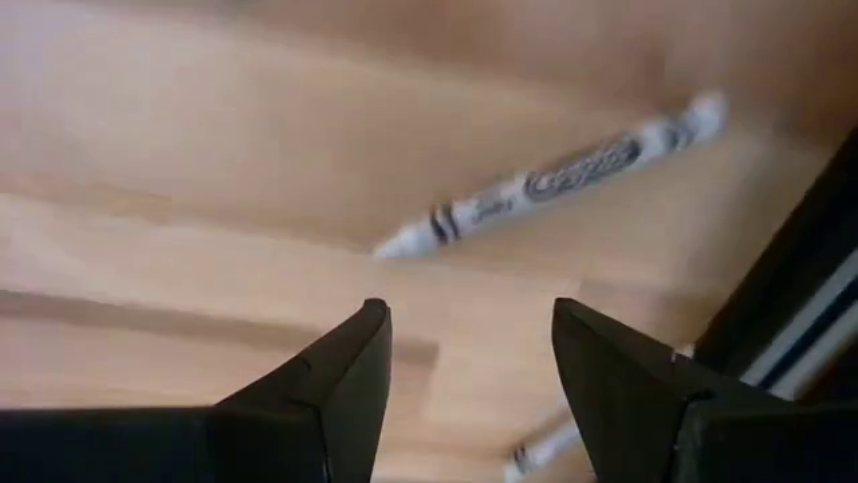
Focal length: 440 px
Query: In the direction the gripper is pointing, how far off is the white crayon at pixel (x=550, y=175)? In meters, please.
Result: 0.019 m
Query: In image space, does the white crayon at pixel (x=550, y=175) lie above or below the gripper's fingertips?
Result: above
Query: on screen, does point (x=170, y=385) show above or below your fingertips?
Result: below
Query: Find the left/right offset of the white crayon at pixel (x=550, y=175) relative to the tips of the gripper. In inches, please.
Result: right: 0.8 in
